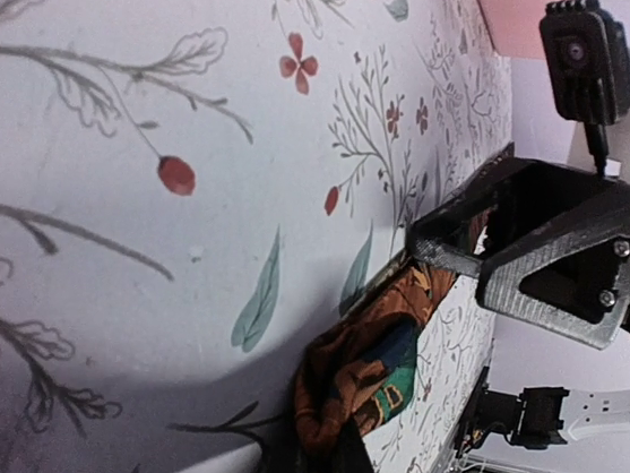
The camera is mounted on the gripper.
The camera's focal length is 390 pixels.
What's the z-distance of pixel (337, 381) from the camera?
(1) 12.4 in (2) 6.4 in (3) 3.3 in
(3)
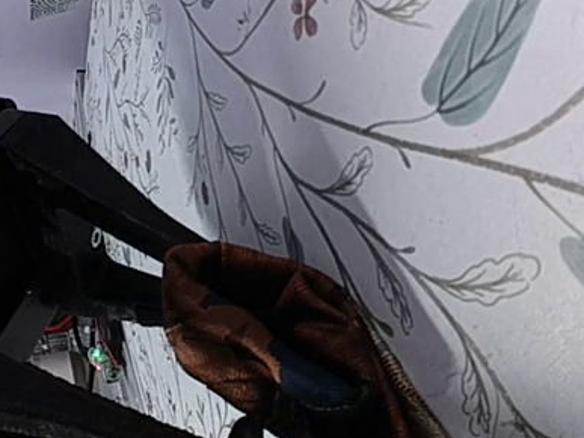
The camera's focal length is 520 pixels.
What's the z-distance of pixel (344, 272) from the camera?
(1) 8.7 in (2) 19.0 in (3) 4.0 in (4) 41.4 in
(3)
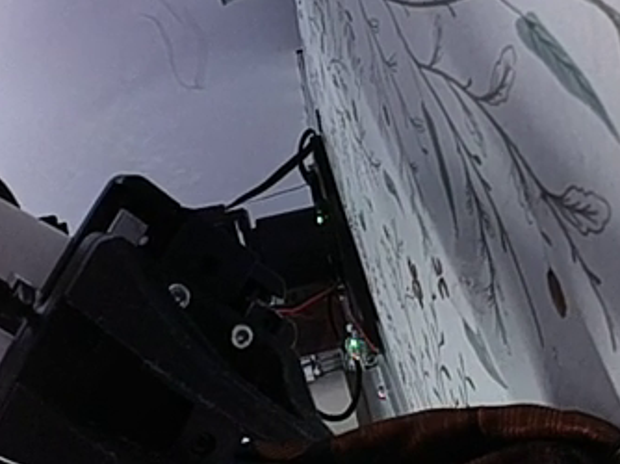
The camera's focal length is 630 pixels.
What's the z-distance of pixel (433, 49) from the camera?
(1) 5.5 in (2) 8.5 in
(1)
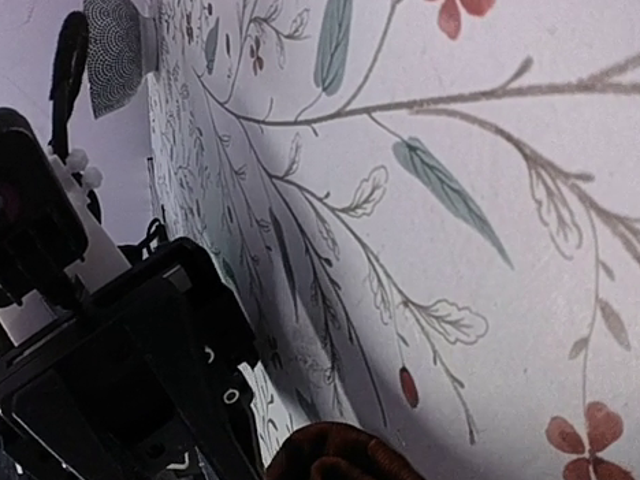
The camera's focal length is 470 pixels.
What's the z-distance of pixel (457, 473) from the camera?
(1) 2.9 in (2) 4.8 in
(1)
